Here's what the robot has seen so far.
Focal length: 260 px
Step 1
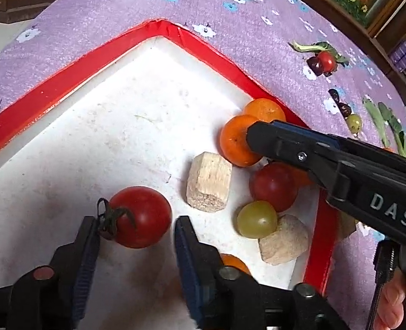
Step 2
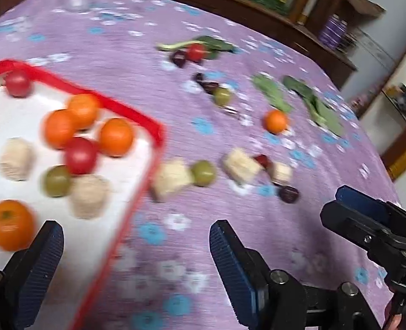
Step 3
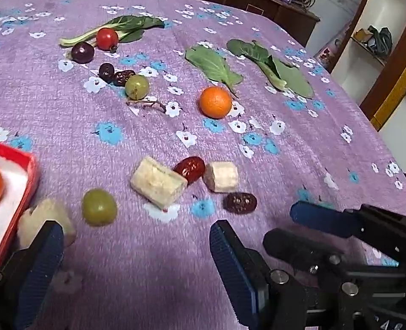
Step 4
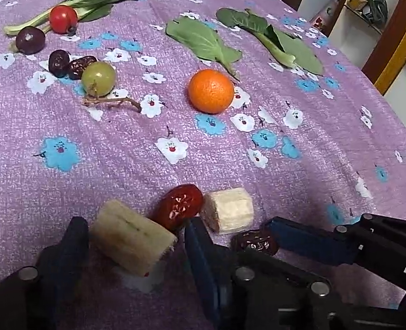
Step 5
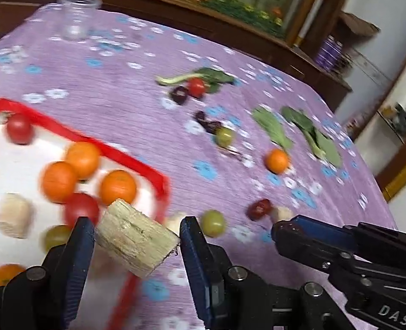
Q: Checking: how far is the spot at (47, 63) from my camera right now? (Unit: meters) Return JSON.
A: {"estimate_m": 0.325}
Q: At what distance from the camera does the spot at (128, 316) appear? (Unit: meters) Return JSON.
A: {"estimate_m": 0.165}
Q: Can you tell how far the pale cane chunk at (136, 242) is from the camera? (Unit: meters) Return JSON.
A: {"estimate_m": 0.105}
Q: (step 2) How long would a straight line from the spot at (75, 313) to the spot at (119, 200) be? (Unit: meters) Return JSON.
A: {"estimate_m": 0.099}
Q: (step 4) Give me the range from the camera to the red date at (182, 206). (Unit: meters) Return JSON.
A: {"estimate_m": 0.133}
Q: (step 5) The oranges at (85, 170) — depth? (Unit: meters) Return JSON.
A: {"estimate_m": 0.207}
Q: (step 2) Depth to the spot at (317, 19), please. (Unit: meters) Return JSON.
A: {"estimate_m": 1.470}
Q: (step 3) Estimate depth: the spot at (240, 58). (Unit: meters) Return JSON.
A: {"estimate_m": 0.436}
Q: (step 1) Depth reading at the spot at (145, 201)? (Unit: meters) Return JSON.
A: {"estimate_m": 0.109}
